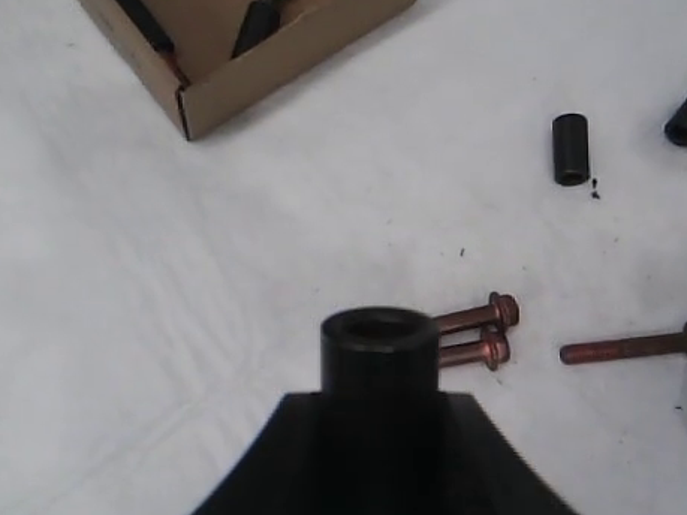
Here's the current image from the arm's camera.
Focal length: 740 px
The point at (x=512, y=342) and the black sleeve at (x=377, y=355): distance? No need to be exact. Answer: It's about 252 mm.
Can you tell how far the black sleeve at (x=377, y=355) is from the camera? No need to be exact. Answer: Estimated at 102 mm.
The point at (x=325, y=132) is how far from the box at (x=312, y=47)? No need to be exact. Answer: That's roughly 41 mm.
So how far away from us is the box at (x=312, y=47) in this picture? No need to be exact. Answer: Its depth is about 357 mm.
Please report the distance between the lens and the point at (x=298, y=274). No need to be exact. Answer: Its depth is about 342 mm.
depth of the point at (x=526, y=66)
No need to be exact. Answer: It's about 388 mm away.
In terms of depth, which comes first from the camera: the point at (x=30, y=500) or the point at (x=325, y=132)? Answer: The point at (x=30, y=500) is nearer.
